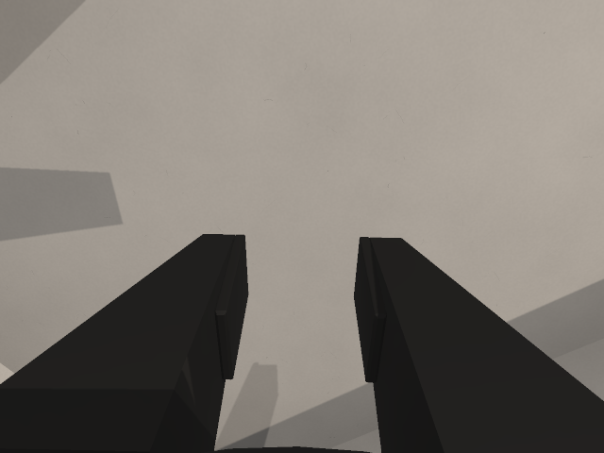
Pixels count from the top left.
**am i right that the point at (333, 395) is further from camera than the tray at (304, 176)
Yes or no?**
yes

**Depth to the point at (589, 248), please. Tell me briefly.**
13.3cm, roughly.

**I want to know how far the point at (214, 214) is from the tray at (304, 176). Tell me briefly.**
I get 3.0cm.

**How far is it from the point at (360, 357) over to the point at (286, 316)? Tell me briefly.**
I get 3.2cm.

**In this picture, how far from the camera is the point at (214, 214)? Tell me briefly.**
Roughly 13.2cm.

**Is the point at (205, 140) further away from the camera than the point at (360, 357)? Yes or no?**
no

